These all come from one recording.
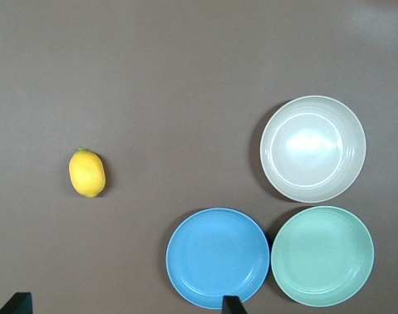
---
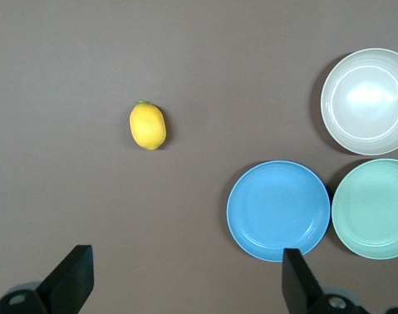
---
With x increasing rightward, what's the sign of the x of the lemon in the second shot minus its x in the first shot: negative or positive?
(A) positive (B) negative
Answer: (A) positive
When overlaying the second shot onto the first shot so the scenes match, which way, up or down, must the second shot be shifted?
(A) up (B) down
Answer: (B) down
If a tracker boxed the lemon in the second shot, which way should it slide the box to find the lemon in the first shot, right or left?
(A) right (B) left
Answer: (B) left
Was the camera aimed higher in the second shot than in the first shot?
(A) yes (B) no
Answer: (B) no
